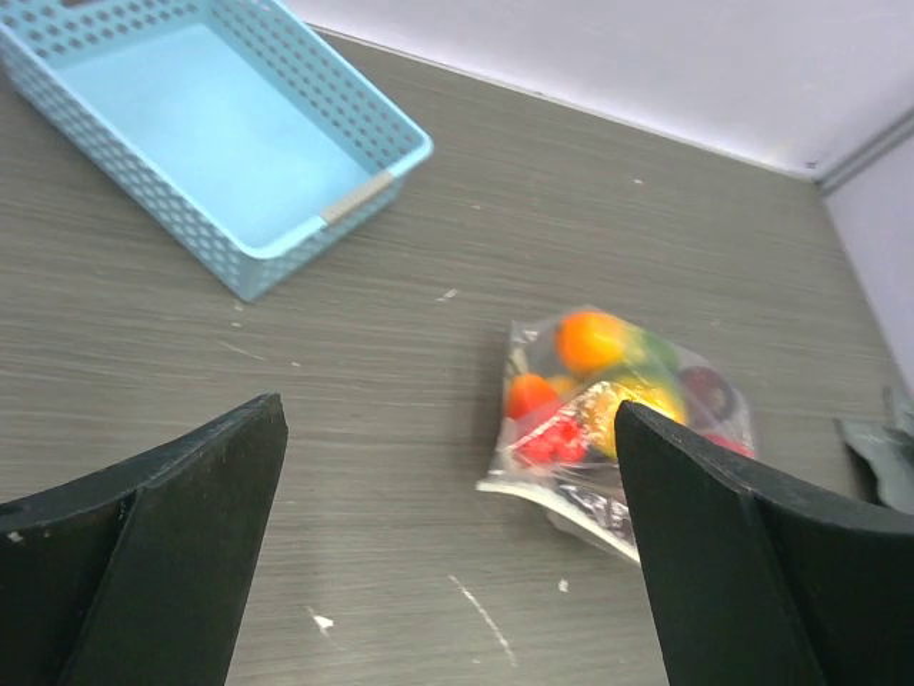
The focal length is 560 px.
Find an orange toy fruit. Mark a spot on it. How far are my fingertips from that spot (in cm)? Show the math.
Where the fingertips would meet: at (449, 409), depth ≈ 14.9 cm
Orange toy fruit: at (591, 336), depth ≈ 44.2 cm
Forward = object depth - fingertip depth = 44.2 - 14.9 = 29.3 cm
Right of the fingertips ≈ 10.8 cm
Down from the fingertips ≈ -2.4 cm
Straight-line distance = sqrt(forward^2 + right^2 + down^2) = sqrt(29.3^2 + 10.8^2 + (-2.4)^2) = 31.3 cm
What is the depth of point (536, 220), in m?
0.621
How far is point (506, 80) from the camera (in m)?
0.734
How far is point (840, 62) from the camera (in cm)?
75.6
